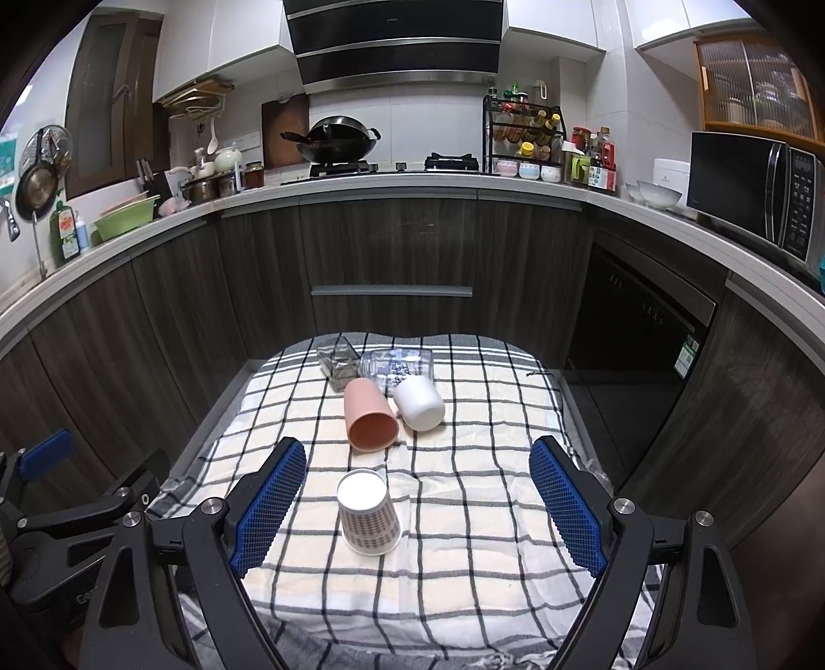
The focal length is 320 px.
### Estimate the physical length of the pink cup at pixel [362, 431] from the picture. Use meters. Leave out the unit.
0.114

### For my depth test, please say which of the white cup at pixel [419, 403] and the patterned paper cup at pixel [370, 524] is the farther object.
white cup

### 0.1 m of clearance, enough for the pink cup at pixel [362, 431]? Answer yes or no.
yes

